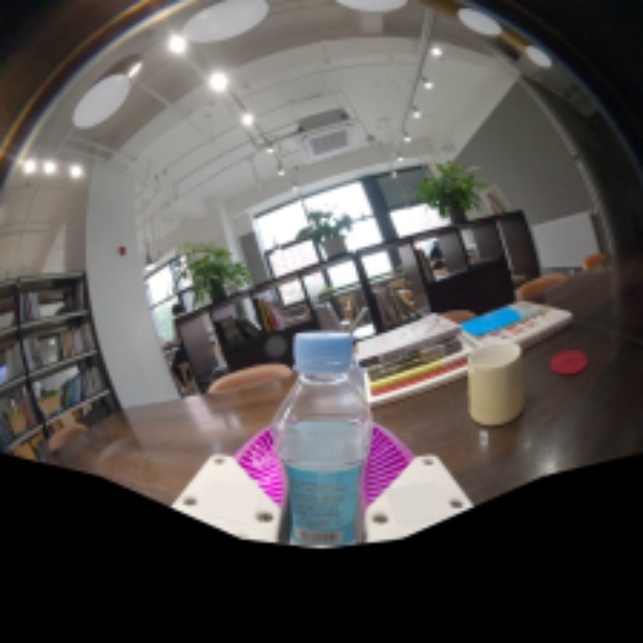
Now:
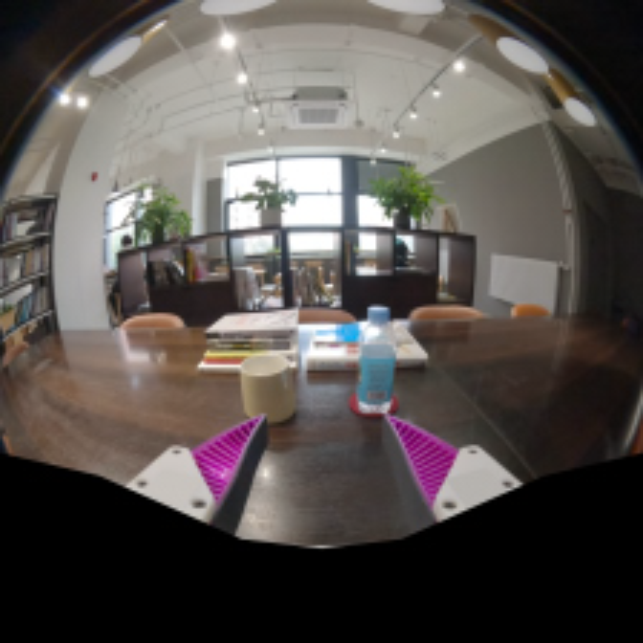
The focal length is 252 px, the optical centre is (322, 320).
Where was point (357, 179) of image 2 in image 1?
[383, 197]
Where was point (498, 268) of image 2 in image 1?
[542, 237]
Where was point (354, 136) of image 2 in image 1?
[367, 154]
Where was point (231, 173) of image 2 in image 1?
[260, 225]
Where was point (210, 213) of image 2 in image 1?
[253, 269]
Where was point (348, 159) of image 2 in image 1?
[369, 179]
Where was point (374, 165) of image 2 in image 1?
[395, 177]
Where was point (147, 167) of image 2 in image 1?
[174, 238]
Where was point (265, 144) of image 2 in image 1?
[288, 186]
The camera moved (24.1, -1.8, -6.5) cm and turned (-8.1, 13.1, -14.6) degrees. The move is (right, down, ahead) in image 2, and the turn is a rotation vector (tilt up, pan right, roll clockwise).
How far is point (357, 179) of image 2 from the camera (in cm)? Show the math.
Same point in image 1: (383, 197)
Lens distortion: too large to triangulate
Depth by eye ≈ 546.1 cm
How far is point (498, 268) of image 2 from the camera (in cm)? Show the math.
Same point in image 1: (542, 237)
Lens distortion: too large to triangulate
Depth by eye ≈ 312.5 cm
